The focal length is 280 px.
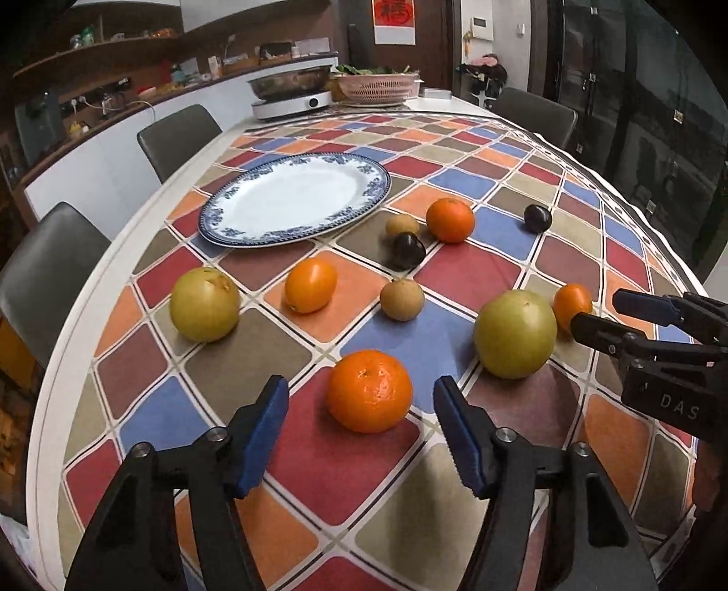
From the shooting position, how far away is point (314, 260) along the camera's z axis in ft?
0.58

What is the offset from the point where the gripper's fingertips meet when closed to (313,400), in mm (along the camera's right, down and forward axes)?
(-25, 15, 13)

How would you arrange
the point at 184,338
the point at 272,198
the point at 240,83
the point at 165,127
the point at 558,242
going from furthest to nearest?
the point at 240,83, the point at 165,127, the point at 272,198, the point at 558,242, the point at 184,338

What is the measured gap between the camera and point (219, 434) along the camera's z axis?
0.234 feet

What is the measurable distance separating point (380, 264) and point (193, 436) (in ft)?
0.57

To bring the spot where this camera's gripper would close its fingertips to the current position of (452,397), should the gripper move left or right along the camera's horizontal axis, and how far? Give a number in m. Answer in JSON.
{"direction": "right", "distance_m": 0.034}

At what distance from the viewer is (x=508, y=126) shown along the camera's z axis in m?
0.55

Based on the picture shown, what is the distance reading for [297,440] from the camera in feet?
0.42

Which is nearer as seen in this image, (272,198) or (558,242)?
(558,242)

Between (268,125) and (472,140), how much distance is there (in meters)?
0.53

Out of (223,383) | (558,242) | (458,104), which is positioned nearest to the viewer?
(223,383)

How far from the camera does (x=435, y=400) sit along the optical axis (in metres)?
0.12

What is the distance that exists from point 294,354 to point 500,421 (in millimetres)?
123

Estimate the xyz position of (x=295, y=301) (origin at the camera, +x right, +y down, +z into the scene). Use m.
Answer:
(-0.040, -0.005, 0.168)

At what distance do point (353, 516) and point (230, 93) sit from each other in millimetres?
2136

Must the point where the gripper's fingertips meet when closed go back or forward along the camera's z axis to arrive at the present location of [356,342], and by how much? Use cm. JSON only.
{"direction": "forward", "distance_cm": 3.5}

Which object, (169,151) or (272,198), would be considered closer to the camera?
(272,198)

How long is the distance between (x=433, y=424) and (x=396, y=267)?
0.12 metres

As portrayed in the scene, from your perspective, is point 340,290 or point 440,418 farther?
point 340,290

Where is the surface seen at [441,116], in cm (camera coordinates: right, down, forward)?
(20.1, -48.3, 56.0)

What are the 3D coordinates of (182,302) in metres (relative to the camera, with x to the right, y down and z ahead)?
(-0.106, -0.004, 0.142)

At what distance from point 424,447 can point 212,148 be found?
73.6cm

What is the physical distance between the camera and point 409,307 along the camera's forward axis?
15.9 centimetres

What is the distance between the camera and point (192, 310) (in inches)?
5.62

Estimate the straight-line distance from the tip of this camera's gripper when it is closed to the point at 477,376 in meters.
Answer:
0.07

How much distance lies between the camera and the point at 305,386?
14.9 centimetres

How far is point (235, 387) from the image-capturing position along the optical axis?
15.0 cm
